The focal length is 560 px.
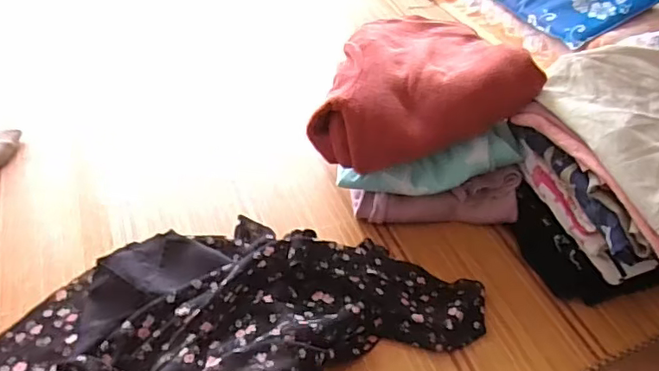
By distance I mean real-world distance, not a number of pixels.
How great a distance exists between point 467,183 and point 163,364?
16.26 inches

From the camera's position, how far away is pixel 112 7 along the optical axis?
1.319 meters

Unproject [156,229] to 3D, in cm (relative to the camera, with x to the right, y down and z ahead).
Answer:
(-22.0, 5.8, 75.7)

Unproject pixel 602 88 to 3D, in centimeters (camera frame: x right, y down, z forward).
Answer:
(31.2, -11.1, 61.0)

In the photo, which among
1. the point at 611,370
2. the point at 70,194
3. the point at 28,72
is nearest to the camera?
the point at 611,370

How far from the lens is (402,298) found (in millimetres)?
636

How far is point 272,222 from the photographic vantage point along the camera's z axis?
766 mm

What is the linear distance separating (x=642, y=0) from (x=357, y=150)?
2.280 feet

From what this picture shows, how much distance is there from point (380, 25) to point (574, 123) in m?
0.362

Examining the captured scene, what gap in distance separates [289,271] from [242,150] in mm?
332

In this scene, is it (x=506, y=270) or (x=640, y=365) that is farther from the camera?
(x=506, y=270)

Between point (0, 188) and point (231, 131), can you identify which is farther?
point (231, 131)

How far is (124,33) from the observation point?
1.258 metres

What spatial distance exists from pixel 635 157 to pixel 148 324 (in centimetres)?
54.7

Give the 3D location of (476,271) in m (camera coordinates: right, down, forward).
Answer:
(0.188, 0.109, 0.693)

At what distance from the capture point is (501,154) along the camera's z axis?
686mm

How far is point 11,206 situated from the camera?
0.795 meters

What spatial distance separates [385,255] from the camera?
2.241ft

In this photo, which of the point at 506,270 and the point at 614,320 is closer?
the point at 614,320

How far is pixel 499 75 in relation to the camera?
2.100ft

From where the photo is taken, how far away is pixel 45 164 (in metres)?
0.862

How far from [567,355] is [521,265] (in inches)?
5.42

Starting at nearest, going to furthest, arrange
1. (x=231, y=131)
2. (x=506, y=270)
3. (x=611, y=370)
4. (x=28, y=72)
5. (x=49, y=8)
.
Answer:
1. (x=611, y=370)
2. (x=506, y=270)
3. (x=231, y=131)
4. (x=28, y=72)
5. (x=49, y=8)
